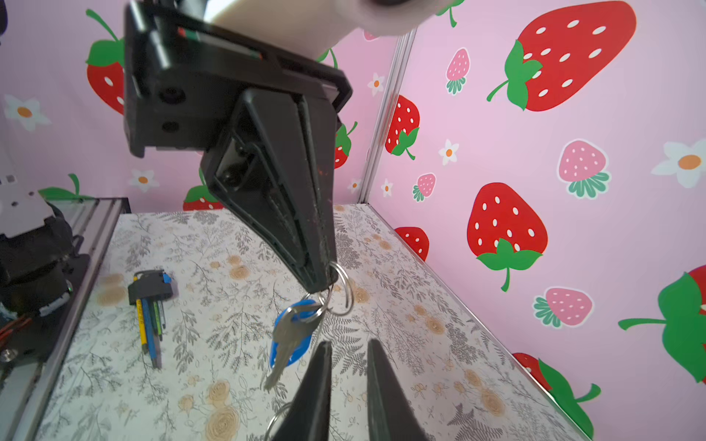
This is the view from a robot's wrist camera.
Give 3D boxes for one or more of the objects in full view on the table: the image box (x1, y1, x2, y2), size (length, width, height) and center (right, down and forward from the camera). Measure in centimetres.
black pen holder: [128, 270, 173, 305]; [6.6, 5.6, 2.6]; [-35.5, 11.3, 43.7] cm

